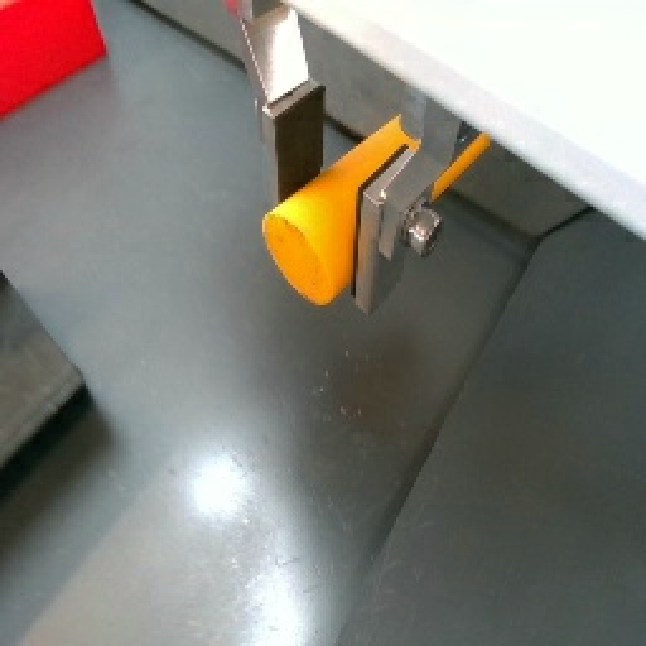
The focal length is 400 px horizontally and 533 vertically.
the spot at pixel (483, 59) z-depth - 6.2 centimeters
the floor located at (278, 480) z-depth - 17.2 centimeters
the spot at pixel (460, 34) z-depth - 6.4 centimeters
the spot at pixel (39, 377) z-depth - 18.8 centimeters
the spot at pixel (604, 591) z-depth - 9.8 centimeters
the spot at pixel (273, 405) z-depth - 18.8 centimeters
